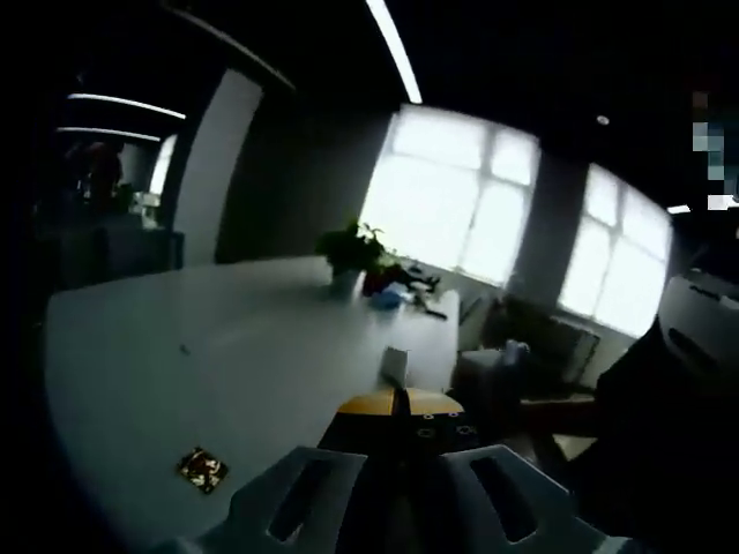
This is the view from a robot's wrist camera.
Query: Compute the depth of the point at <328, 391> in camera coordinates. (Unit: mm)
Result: 476 millimeters.
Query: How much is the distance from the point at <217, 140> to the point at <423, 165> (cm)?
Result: 222.2 centimeters.
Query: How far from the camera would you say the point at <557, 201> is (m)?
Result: 2.068 meters.
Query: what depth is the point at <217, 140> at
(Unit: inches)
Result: 66.9 inches.
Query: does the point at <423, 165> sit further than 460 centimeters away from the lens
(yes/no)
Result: No.
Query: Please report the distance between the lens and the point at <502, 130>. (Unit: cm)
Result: 207.2 centimeters.
